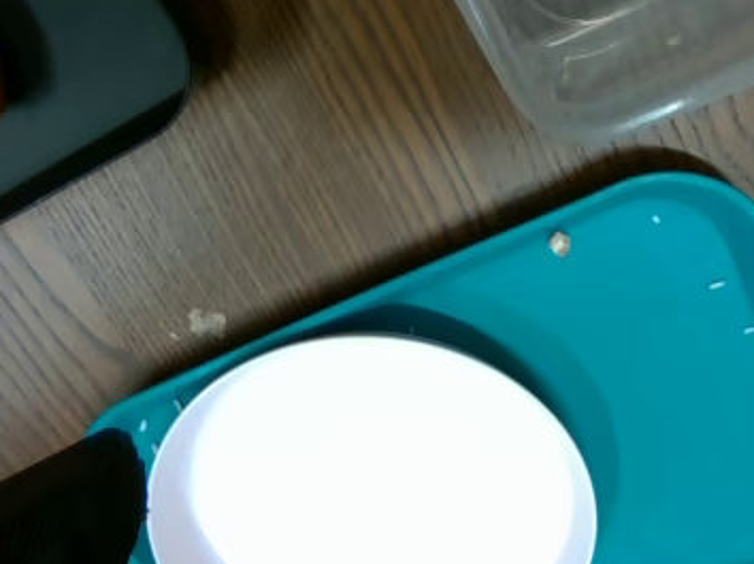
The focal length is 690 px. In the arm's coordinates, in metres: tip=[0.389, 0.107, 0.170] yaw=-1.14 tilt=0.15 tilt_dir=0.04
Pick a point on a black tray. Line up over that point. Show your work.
Black tray: at (82, 32)
Where the gripper would land: (448, 168)
Error right in the image ≈ -0.127 m
Error up in the image ≈ 0.050 m
Image right, in the arm's axes = (cos(yaw), sin(yaw)) = (cos(-1.14), sin(-1.14)) = (0.418, -0.909)
Image up, in the arm's axes = (-sin(yaw), cos(yaw)) = (0.909, 0.418)
Move = error right * image right + error up * image up = -0.127 * (0.418, -0.909) + 0.050 * (0.909, 0.418) = (-0.008, 0.136) m
Goal = tip + move = (0.389, 0.107) + (-0.008, 0.136) = (0.381, 0.243) m
Distance to move = sqrt((-0.008)^2 + 0.136^2) = 0.136 m
Lined up before the move (within 0.02 m)? 0.136 >= 0.02, so no
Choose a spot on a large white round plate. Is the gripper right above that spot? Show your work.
Large white round plate: at (371, 479)
Where the gripper would land: (448, 168)
Error right in the image ≈ -0.034 m
Error up in the image ≈ -0.137 m
Image right, in the arm's axes = (cos(yaw), sin(yaw)) = (cos(-1.14), sin(-1.14)) = (0.418, -0.909)
Image up, in the arm's axes = (-sin(yaw), cos(yaw)) = (0.909, 0.418)
Move = error right * image right + error up * image up = -0.034 * (0.418, -0.909) + (-0.137) * (0.909, 0.418) = (-0.139, -0.026) m
Goal = tip + move = (0.389, 0.107) + (-0.139, -0.026) = (0.250, 0.081) m
Distance to move = sqrt((-0.139)^2 + (-0.026)^2) = 0.141 m
Lined up (within 0.02 m)? 0.141 >= 0.02, so no
